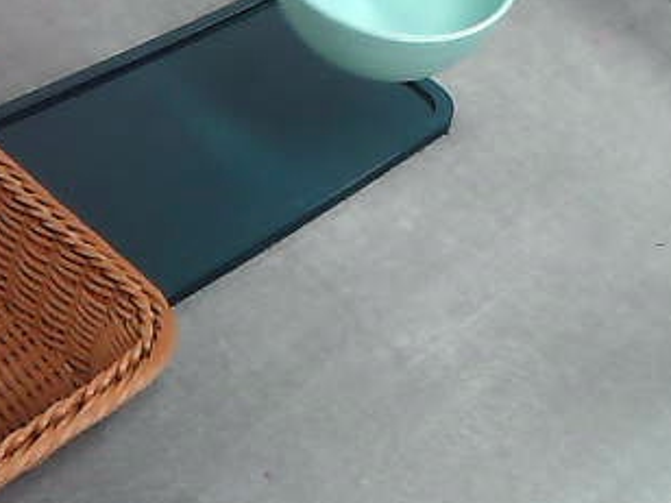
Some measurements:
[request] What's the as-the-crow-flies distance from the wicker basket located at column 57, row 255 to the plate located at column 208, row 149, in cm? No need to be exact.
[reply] About 15 cm apart.
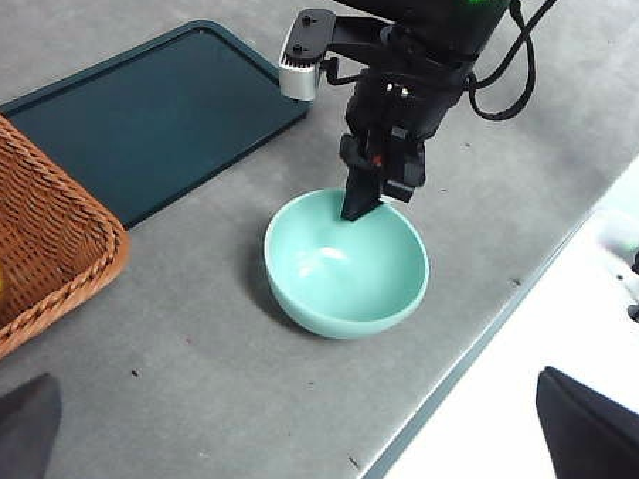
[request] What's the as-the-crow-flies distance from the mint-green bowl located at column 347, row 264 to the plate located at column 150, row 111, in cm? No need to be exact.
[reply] About 23 cm apart.
